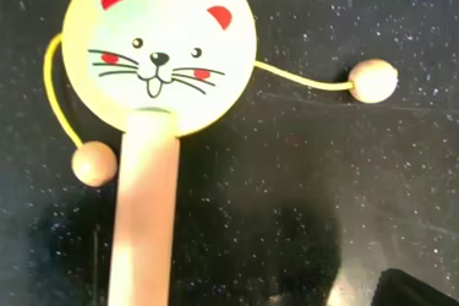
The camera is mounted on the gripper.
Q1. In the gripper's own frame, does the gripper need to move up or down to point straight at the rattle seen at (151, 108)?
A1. Up.

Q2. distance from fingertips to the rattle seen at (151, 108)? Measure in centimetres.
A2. About 4.1 centimetres.

